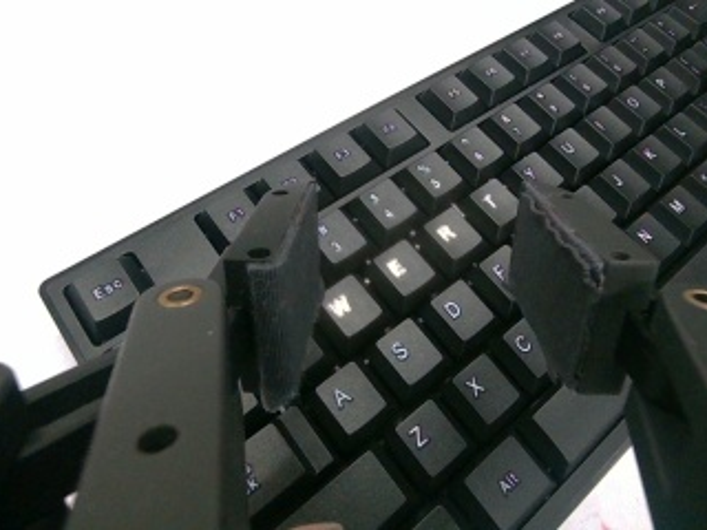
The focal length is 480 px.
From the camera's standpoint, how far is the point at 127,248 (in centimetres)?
13.6

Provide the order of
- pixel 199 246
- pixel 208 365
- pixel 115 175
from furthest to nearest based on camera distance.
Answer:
pixel 115 175
pixel 199 246
pixel 208 365

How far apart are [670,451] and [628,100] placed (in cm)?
15.2

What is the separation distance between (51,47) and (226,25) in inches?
2.59

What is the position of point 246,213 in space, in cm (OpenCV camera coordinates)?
(-3.0, -1.5, 13.9)

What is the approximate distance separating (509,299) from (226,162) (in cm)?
10.5

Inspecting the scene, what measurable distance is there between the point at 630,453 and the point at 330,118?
0.486 feet

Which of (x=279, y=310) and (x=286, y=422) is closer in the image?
(x=279, y=310)

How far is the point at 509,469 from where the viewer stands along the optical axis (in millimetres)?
111

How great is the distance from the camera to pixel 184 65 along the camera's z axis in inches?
7.44

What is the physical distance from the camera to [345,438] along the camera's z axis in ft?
0.375

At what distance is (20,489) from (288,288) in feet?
0.147

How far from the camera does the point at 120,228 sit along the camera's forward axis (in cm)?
15.5

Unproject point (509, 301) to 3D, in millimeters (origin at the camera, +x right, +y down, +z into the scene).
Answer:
(44, 10, 132)

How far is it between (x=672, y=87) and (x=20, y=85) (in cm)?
24.4

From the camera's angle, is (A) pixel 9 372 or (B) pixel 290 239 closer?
(A) pixel 9 372

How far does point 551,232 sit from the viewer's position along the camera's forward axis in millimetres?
86

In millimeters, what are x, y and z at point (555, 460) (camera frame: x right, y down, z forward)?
(50, 48, 115)

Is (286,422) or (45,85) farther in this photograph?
(45,85)

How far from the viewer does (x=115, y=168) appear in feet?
0.540

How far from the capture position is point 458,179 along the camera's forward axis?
0.489 feet

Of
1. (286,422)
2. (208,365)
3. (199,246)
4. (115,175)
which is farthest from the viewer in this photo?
(115,175)

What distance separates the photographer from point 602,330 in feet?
0.247
